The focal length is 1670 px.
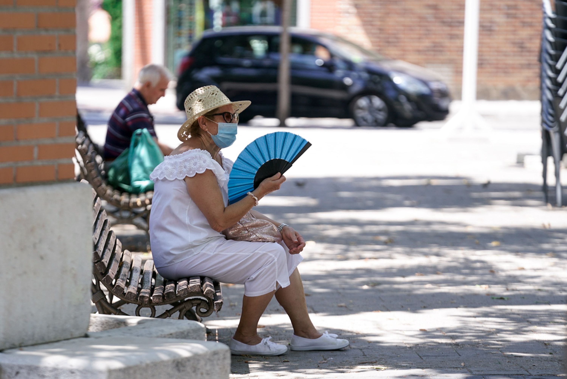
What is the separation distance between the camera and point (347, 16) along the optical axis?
45.6 metres

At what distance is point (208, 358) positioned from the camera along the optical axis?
22.4 feet

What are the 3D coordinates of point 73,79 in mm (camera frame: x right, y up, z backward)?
(-883, 461, -7012)

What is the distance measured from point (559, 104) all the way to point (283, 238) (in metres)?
8.63

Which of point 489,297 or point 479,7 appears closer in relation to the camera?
point 489,297

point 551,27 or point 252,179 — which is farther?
point 551,27

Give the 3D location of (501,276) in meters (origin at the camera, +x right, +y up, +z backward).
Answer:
(1.63, -0.65, -12.54)

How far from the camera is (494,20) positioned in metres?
45.5

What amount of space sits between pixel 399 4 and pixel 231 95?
1187cm

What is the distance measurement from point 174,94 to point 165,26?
7.39 feet

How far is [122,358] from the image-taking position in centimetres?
638

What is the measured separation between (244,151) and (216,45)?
2681 centimetres

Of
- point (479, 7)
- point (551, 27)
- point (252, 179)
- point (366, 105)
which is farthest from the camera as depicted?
point (479, 7)

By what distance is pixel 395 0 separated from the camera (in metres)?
45.5

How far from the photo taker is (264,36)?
35594 millimetres

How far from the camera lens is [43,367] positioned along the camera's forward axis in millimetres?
6320

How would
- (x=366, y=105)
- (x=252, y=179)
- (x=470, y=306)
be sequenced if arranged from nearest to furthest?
1. (x=252, y=179)
2. (x=470, y=306)
3. (x=366, y=105)

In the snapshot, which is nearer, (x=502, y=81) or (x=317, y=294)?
(x=317, y=294)

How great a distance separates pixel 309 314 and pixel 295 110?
24.1 meters

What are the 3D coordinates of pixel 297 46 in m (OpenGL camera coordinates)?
(0.28, 2.98, -34.97)

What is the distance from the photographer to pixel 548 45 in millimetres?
17750

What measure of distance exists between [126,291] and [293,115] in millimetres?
26706

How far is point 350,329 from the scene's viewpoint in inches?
395
